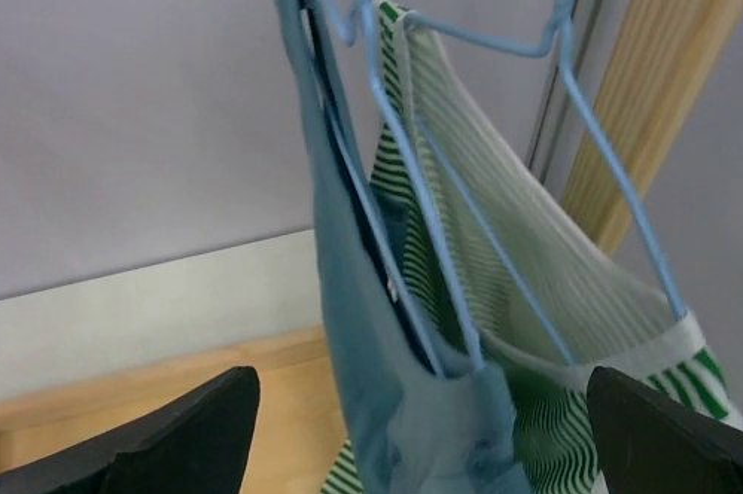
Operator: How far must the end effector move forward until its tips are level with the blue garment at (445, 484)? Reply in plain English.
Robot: Measured along the approach axis, the fingertips are short of the blue garment at (445, 484) by 0.9 inches.
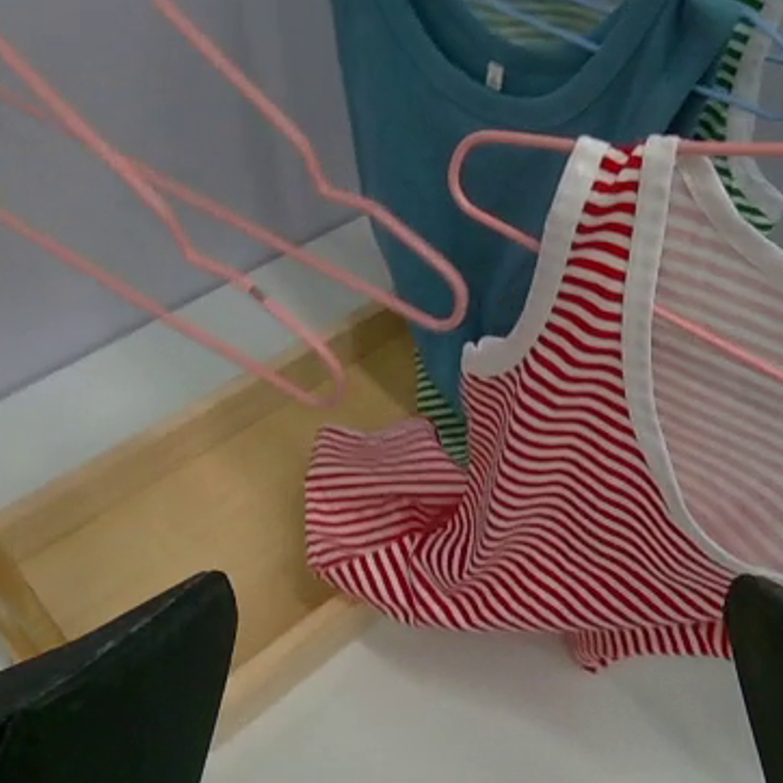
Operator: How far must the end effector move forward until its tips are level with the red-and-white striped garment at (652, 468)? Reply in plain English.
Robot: Measured along the approach axis, the fingertips are short of the red-and-white striped garment at (652, 468) by 6.9 inches.
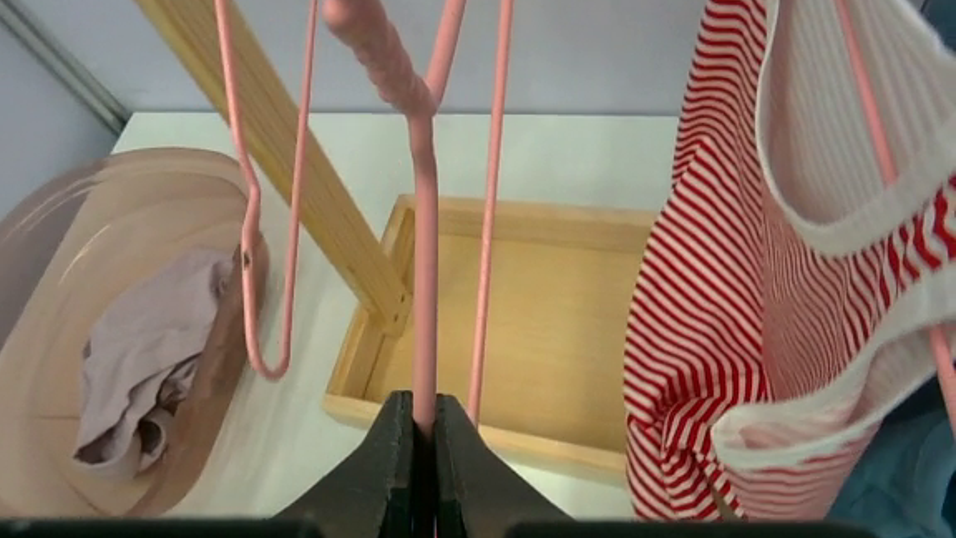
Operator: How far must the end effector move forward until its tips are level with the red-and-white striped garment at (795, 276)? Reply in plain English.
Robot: Measured along the approach axis, the fingertips are short of the red-and-white striped garment at (795, 276) by 5.1 inches.
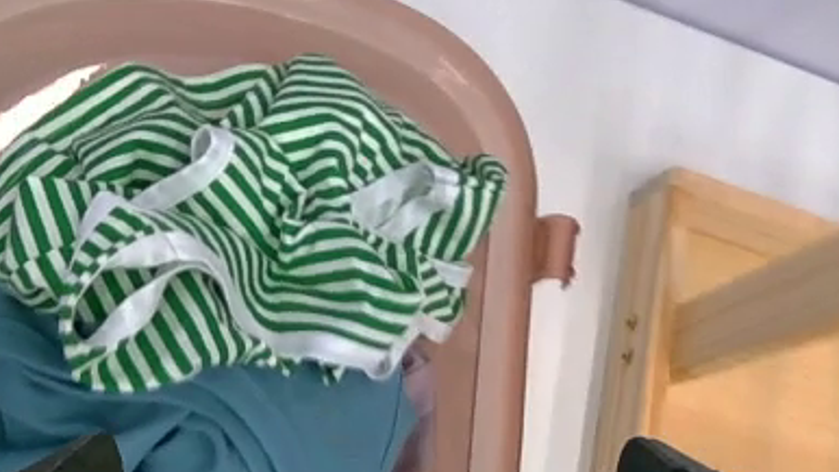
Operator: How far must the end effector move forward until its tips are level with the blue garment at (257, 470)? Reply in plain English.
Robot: Measured along the approach axis, the fingertips are short of the blue garment at (257, 470) by 4.1 inches.
